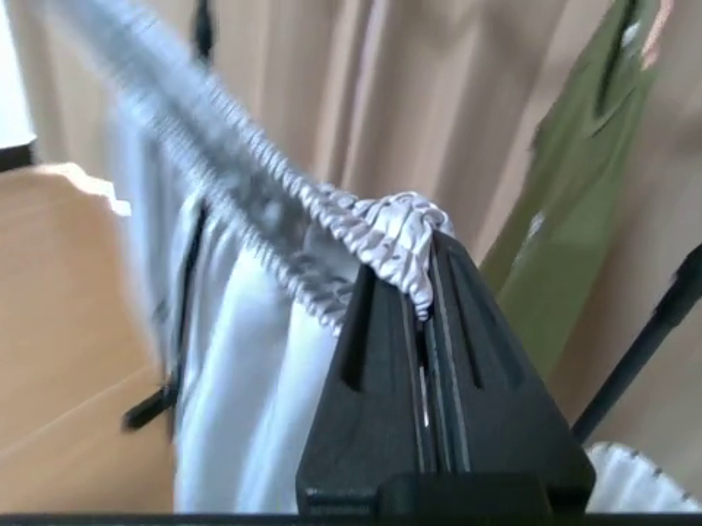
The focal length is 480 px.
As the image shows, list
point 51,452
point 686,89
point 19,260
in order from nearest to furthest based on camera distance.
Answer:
point 686,89 → point 51,452 → point 19,260

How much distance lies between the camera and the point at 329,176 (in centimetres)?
96.1

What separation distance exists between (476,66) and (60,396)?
42.25 inches

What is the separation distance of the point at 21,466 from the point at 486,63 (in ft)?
3.63

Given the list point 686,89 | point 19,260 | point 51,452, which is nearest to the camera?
point 686,89

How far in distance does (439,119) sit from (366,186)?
182 millimetres

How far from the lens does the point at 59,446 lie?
0.98 meters

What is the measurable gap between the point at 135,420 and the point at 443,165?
833mm

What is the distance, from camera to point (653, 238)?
0.67m

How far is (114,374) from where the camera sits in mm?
1120

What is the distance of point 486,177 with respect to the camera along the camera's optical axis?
768 mm

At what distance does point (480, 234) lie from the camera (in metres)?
0.83

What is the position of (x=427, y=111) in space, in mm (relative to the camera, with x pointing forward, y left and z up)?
(778, -128, 250)

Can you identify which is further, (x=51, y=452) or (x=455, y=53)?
(x=51, y=452)

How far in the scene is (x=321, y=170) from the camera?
0.95 meters

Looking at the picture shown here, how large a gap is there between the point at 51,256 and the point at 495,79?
129.7cm

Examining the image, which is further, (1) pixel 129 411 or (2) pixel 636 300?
(1) pixel 129 411

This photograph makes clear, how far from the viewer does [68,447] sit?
97.5 centimetres

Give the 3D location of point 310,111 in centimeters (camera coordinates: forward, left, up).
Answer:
(86.8, 7.2, 27.5)

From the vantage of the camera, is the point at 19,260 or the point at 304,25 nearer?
the point at 304,25

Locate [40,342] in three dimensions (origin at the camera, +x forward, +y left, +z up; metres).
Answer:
(1.165, 0.741, -0.191)

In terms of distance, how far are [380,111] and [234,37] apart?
33.8cm

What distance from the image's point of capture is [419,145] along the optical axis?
814mm
